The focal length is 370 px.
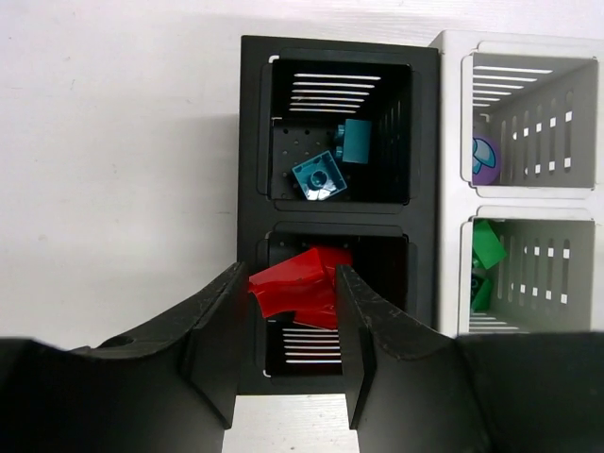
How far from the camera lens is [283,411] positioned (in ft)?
1.069

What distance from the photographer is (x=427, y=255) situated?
0.200 metres

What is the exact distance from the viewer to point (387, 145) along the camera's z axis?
0.235 metres

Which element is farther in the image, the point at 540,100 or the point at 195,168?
the point at 195,168

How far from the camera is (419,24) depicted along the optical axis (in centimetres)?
33.1

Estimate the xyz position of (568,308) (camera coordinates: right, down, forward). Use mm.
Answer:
(162, 47, 224)

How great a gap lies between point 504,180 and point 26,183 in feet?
1.284

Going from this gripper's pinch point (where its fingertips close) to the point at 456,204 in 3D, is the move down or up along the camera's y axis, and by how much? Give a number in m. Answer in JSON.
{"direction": "up", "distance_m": 0.031}

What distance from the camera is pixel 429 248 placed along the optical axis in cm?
20.0

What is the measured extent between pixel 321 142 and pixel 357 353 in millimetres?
239

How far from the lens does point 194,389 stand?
0.074 m

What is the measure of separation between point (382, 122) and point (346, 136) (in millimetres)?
32

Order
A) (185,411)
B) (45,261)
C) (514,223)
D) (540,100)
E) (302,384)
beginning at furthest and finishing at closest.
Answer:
(45,261)
(514,223)
(540,100)
(302,384)
(185,411)

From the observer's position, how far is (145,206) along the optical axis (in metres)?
0.313

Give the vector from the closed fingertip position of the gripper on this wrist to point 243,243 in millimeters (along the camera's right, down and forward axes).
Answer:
(-26, -10, 42)

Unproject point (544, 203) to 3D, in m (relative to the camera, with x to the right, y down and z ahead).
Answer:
(0.134, -0.016, 0.204)

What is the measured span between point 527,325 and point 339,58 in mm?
221

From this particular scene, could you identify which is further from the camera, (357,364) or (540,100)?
(540,100)

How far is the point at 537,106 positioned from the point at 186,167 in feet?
0.891

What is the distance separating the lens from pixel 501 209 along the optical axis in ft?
0.662

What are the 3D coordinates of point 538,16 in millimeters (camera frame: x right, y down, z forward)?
(218, -201, 341)

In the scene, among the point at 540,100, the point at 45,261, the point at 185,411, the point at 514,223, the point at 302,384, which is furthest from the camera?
the point at 45,261

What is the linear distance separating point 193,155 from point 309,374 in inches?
8.23

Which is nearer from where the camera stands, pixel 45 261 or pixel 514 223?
pixel 514 223

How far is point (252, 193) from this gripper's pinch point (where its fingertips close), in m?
0.059

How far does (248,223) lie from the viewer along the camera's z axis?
0.627 feet

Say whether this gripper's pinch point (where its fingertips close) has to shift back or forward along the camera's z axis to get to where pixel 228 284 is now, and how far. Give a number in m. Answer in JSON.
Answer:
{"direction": "back", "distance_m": 0.032}
